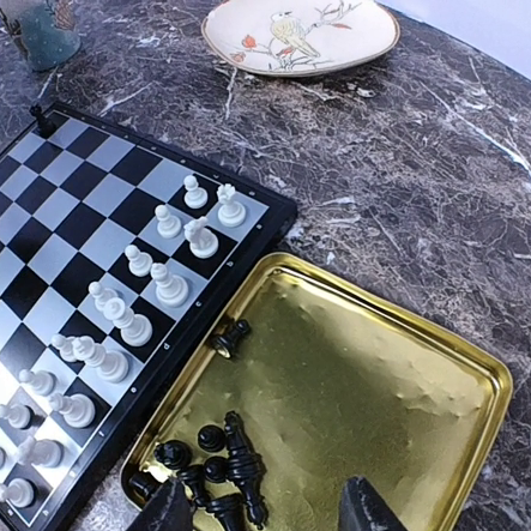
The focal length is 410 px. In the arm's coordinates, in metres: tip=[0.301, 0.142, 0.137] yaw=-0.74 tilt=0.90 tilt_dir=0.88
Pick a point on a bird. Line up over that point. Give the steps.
Bird: pixel (289, 30)
Going straight down, the gripper lands at: (280, 485)
Gap right in the picture: about 0.018 m
Gap up in the picture: about 0.410 m
Picture right, in the arm's axes = (cos(yaw), sin(yaw)) = (cos(-0.74), sin(-0.74)) = (0.738, -0.674)
Picture up, in the arm's axes = (-sin(yaw), cos(yaw)) = (0.674, 0.738)
Move = gap right * picture right + gap up * picture up = 0.018 * (0.738, -0.674) + 0.410 * (0.674, 0.738) = (0.290, 0.290) m
New position = tip + move = (0.301, 0.142) + (0.290, 0.290) = (0.591, 0.432) m
Length of the move = sqrt(0.290^2 + 0.290^2) = 0.410 m
Lined up before the move (within 0.02 m)? 0.410 >= 0.02, so no
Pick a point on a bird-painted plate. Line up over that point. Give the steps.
Bird-painted plate: pixel (265, 36)
Going straight down, the gripper lands at: (280, 485)
Gap right in the picture: about -0.007 m
Gap up in the picture: about 0.402 m
Picture right, in the arm's axes = (cos(yaw), sin(yaw)) = (cos(-0.74), sin(-0.74)) = (0.738, -0.674)
Picture up, in the arm's axes = (-sin(yaw), cos(yaw)) = (0.674, 0.738)
Move = gap right * picture right + gap up * picture up = -0.007 * (0.738, -0.674) + 0.402 * (0.674, 0.738) = (0.266, 0.301) m
New position = tip + move = (0.301, 0.142) + (0.266, 0.301) = (0.567, 0.443) m
Length of the move = sqrt(0.266^2 + 0.301^2) = 0.402 m
Lined up before the move (within 0.02 m)? 0.402 >= 0.02, so no
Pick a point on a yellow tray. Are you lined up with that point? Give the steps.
Yellow tray: pixel (348, 386)
Going straight down, the gripper lands at: (280, 485)
Gap right in the picture: about 0.039 m
Gap up in the picture: about 0.055 m
Picture right, in the arm's axes = (cos(yaw), sin(yaw)) = (cos(-0.74), sin(-0.74)) = (0.738, -0.674)
Picture up, in the arm's axes = (-sin(yaw), cos(yaw)) = (0.674, 0.738)
Move = gap right * picture right + gap up * picture up = 0.039 * (0.738, -0.674) + 0.055 * (0.674, 0.738) = (0.066, 0.014) m
New position = tip + move = (0.301, 0.142) + (0.066, 0.014) = (0.367, 0.156) m
Length of the move = sqrt(0.066^2 + 0.014^2) = 0.067 m
Lined up (within 0.02 m)? 0.067 >= 0.02, so no
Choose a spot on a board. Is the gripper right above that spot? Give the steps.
Board: pixel (43, 227)
Going straight down, the gripper lands at: (280, 485)
Gap right in the picture: about -0.176 m
Gap up in the picture: about 0.170 m
Picture right, in the arm's axes = (cos(yaw), sin(yaw)) = (cos(-0.74), sin(-0.74)) = (0.738, -0.674)
Picture up, in the arm's axes = (-sin(yaw), cos(yaw)) = (0.674, 0.738)
Move = gap right * picture right + gap up * picture up = -0.176 * (0.738, -0.674) + 0.170 * (0.674, 0.738) = (-0.015, 0.244) m
New position = tip + move = (0.301, 0.142) + (-0.015, 0.244) = (0.286, 0.386) m
Length of the move = sqrt((-0.015)^2 + 0.244^2) = 0.244 m
Lined up (within 0.02 m)? 0.244 >= 0.02, so no
